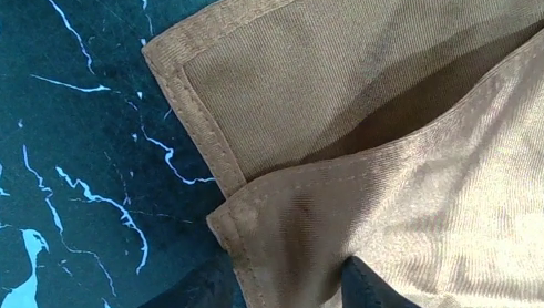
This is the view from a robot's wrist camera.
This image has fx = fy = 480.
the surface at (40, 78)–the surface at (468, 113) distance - 119 millimetres
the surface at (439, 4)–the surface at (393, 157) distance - 44 millimetres
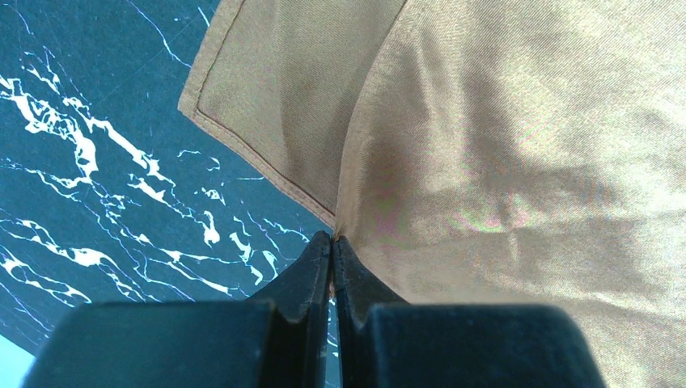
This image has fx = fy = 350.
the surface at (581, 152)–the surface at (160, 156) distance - 184 millimetres
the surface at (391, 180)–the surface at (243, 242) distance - 90 millimetres
